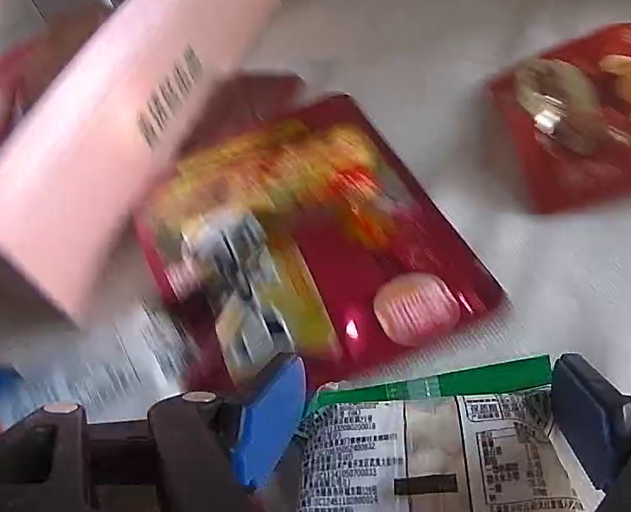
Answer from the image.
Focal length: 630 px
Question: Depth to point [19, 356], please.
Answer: 9.0 inches

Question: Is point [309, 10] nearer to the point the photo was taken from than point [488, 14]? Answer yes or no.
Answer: no

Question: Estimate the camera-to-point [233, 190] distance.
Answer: 8.8 inches

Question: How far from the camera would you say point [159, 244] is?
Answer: 8.6 inches

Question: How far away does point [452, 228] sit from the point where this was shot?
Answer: 7.5 inches

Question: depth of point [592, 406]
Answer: 3.8 inches

